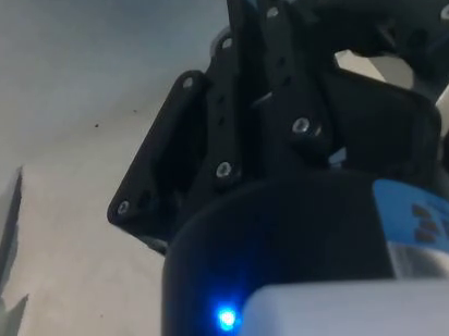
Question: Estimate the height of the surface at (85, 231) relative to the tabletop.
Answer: Approximately 0.000 m

